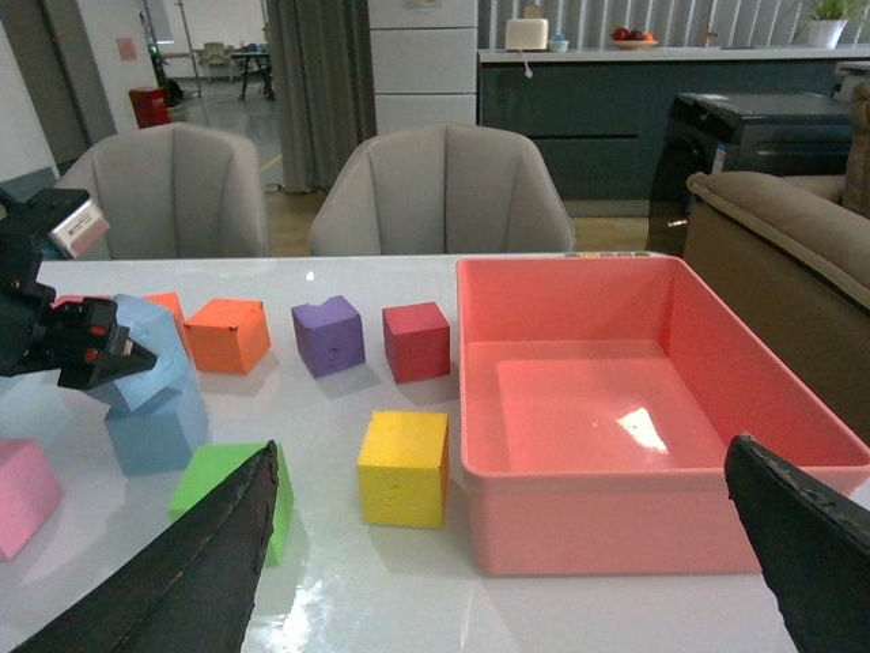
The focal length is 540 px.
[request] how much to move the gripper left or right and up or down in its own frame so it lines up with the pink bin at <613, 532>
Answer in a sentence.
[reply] It's 103 millimetres right and 209 millimetres down.
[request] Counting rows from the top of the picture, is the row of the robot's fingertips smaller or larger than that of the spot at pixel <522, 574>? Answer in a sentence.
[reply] The row number is smaller for the robot's fingertips.
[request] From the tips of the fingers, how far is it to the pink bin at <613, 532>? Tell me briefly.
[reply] Around 280 millimetres to the pink bin at <613, 532>.
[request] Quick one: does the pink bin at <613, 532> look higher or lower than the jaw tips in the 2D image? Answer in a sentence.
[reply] The pink bin at <613, 532> is lower in the 2D image.
